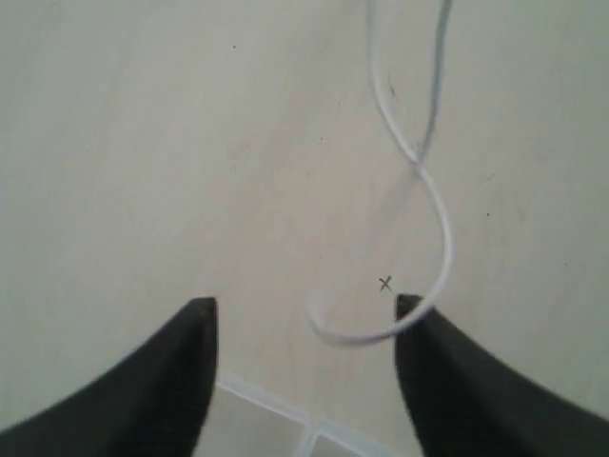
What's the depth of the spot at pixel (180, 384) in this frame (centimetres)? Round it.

Approximately 8 centimetres.

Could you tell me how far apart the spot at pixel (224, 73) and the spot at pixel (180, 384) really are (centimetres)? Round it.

Approximately 21 centimetres.

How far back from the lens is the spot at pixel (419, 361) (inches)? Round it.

Approximately 4 inches.

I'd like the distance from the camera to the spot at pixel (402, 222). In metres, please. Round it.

Approximately 0.26 metres.

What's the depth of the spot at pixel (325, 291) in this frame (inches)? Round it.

Approximately 10 inches.

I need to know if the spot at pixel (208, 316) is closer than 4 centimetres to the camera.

No.

